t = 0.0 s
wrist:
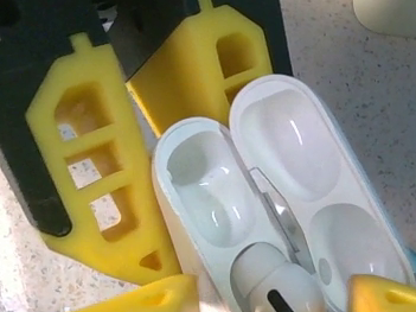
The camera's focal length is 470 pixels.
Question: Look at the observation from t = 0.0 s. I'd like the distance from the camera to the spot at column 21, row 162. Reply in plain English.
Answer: The distance from the camera to the spot at column 21, row 162 is 9.0cm.

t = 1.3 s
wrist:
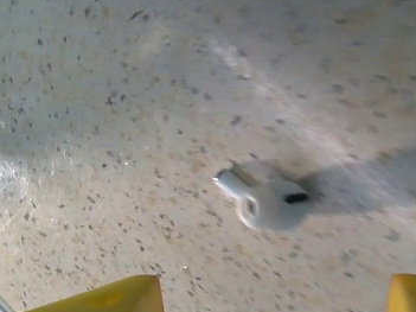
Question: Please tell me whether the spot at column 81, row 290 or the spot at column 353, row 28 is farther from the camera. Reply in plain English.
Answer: Looking at the spot at column 81, row 290 and the spot at column 353, row 28, the one further back is the spot at column 81, row 290.

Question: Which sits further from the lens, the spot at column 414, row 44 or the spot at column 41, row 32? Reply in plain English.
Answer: Comparing how far the spot at column 41, row 32 and the spot at column 414, row 44 are from the camera, the farther is the spot at column 41, row 32.

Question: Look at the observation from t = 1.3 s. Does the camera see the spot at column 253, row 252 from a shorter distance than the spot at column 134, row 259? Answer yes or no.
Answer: Yes.

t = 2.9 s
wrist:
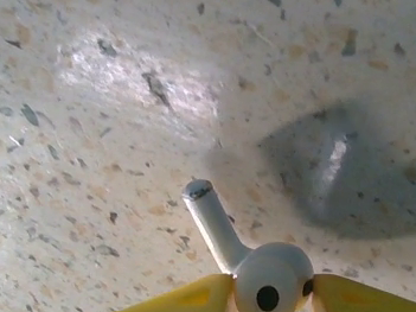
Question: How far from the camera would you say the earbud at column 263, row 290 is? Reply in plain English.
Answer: The earbud at column 263, row 290 lies at roughly 8.7cm from the camera.

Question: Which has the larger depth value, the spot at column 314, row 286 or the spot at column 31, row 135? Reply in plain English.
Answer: Seen from the camera, of the spot at column 314, row 286 and the spot at column 31, row 135 the further one is the spot at column 31, row 135.

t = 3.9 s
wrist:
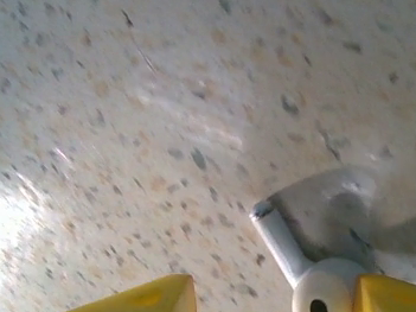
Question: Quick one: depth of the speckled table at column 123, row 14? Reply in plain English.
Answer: Seen from the camera, the speckled table at column 123, row 14 lies at a depth of 9.9cm.

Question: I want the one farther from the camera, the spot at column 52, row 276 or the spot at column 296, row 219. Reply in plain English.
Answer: As for the spot at column 52, row 276 and the spot at column 296, row 219, the farther away is the spot at column 52, row 276.

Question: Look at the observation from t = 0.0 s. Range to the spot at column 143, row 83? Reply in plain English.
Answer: The range from the camera to the spot at column 143, row 83 is 13.7cm.

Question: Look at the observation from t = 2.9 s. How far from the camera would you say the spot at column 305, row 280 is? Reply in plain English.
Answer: The range from the camera to the spot at column 305, row 280 is 8.9cm.

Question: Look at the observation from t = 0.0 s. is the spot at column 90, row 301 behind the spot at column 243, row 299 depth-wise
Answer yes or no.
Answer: Yes.

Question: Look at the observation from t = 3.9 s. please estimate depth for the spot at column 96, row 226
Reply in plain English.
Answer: The camera sees the spot at column 96, row 226 at a depth of 13.5cm.

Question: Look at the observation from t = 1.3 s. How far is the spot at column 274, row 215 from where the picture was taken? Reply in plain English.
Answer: The camera's distance to the spot at column 274, row 215 comes out to 13.4cm.

